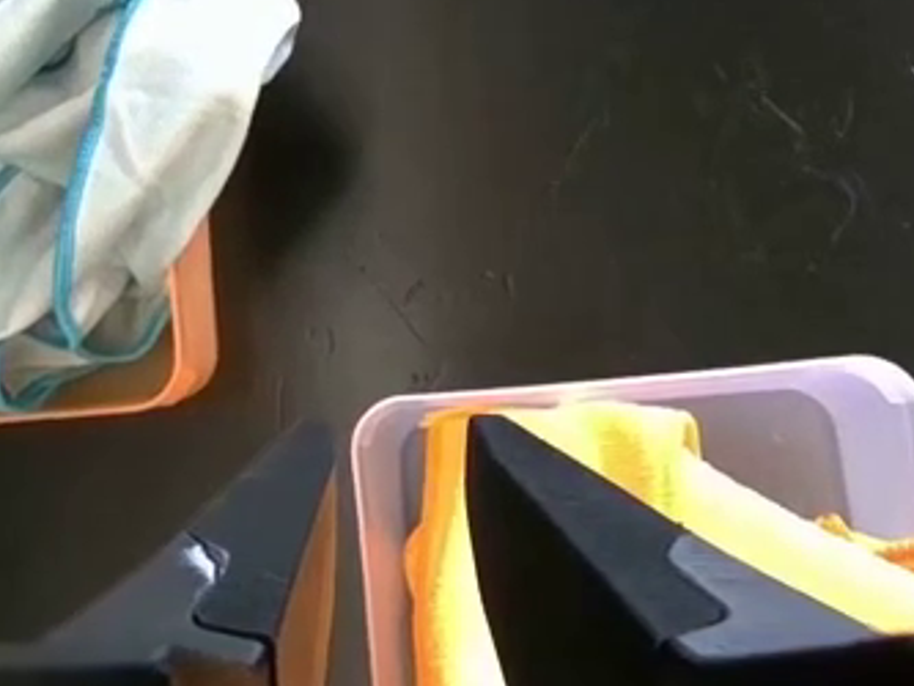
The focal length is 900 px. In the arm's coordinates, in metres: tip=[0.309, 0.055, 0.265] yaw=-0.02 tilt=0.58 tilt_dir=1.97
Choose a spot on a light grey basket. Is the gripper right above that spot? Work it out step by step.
Light grey basket: at (835, 385)
Spot straight below the gripper: (533, 469)
Error right in the picture ≈ 0.105 m
Error up in the picture ≈ 0.028 m
Picture right, in the arm's axes = (cos(yaw), sin(yaw)) = (cos(-0.02), sin(-0.02)) = (1.000, -0.020)
Picture up, in the arm's axes = (-sin(yaw), cos(yaw)) = (0.020, 1.000)
Move = error right × picture right + error up × picture up = 0.105 × (1.000, -0.020) + 0.028 × (0.020, 1.000) = (0.106, 0.026) m
Target = tip + move = (0.309, 0.055) + (0.106, 0.026) = (0.415, 0.081) m
Distance to move = √(0.106² + 0.026²) = 0.109 m
Lined up (within 0.02 m)? 0.109 ≥ 0.02, so no
